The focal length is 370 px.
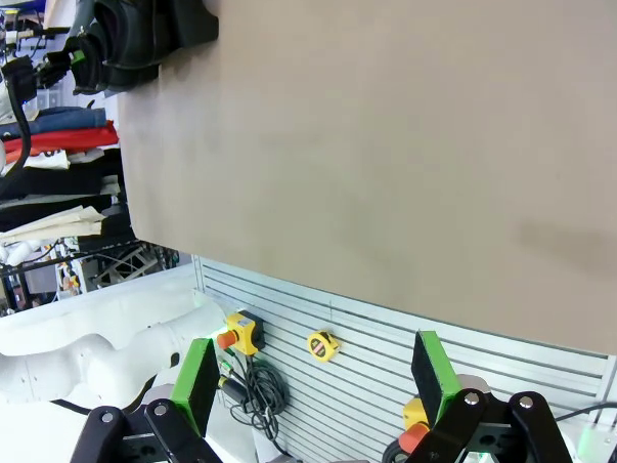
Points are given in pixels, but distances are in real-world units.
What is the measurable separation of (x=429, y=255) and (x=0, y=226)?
73.84 inches

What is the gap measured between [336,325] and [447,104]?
0.471m

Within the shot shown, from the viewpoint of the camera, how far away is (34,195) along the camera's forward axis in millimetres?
1426

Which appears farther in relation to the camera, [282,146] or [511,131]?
[282,146]

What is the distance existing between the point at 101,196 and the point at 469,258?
1853 mm

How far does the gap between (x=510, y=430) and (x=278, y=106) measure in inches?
17.64

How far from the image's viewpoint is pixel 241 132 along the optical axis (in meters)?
0.528

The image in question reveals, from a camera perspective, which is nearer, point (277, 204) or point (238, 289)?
point (277, 204)

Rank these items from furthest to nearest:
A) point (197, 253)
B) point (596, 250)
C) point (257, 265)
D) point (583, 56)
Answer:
point (197, 253) > point (257, 265) > point (596, 250) > point (583, 56)

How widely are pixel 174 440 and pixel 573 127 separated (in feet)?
1.060

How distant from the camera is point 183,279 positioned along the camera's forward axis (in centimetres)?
208.6

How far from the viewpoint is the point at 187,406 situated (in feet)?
0.336

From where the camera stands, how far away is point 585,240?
0.808 feet

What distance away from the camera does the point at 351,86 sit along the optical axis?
1.246 ft

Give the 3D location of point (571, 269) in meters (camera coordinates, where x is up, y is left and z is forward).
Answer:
(-0.032, -0.224, 0.259)

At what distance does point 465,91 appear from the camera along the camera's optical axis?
295 millimetres

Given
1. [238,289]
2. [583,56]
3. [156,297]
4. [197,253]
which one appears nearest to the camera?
[583,56]

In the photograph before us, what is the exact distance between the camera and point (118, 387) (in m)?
0.696

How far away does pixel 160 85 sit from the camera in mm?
688

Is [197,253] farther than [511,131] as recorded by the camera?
Yes

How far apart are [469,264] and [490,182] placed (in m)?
0.081

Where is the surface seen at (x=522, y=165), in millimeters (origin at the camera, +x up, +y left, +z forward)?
(56, -181, 275)

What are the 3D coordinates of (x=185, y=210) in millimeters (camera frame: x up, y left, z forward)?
(42, 241, 701)
